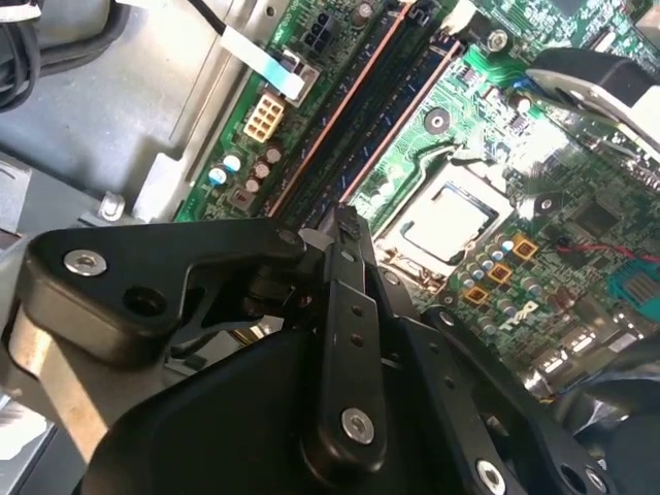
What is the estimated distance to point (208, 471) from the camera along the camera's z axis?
0.053 m

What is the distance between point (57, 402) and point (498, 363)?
0.316ft

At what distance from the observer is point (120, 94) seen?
0.195m

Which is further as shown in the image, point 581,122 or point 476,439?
point 581,122

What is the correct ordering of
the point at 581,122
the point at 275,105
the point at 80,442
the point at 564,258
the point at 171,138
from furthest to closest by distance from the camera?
the point at 564,258 > the point at 171,138 > the point at 275,105 > the point at 581,122 > the point at 80,442

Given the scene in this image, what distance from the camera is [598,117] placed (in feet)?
0.414

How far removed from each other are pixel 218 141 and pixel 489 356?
14.8 centimetres

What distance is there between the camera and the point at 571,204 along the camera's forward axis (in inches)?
8.28

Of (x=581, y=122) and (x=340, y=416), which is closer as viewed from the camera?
(x=340, y=416)

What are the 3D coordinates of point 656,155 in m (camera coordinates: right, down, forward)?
(0.099, -0.028, 0.122)

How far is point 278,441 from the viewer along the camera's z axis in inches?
2.45

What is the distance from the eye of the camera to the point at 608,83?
0.116 m

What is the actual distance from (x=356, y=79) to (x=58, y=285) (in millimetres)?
123

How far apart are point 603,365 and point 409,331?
0.556 ft

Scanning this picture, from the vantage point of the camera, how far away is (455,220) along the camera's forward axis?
0.209m

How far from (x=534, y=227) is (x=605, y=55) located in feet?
0.364

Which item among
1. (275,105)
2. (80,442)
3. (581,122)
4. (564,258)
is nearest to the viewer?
(80,442)

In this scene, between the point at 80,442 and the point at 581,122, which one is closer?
the point at 80,442

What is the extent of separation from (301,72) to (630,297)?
0.211 m

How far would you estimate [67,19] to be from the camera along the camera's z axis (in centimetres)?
17.6

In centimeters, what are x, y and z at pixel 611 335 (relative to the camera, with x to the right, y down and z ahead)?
(15.6, 4.9, 22.3)

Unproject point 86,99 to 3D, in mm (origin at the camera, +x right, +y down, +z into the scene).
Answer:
(-118, -71, 196)

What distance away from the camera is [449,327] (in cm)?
11.2
